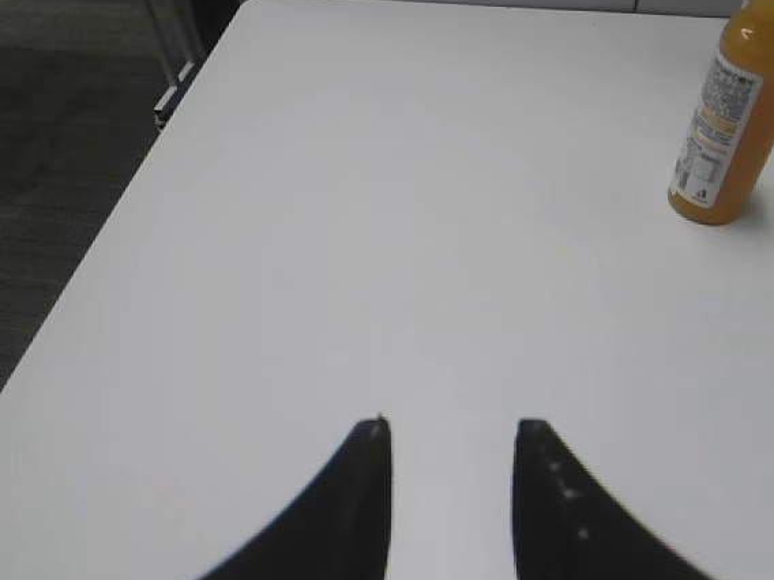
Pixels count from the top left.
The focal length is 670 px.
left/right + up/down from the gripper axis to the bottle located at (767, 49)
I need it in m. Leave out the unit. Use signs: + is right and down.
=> (0.178, -0.068)
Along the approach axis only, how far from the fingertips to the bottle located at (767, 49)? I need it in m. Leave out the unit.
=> 0.299
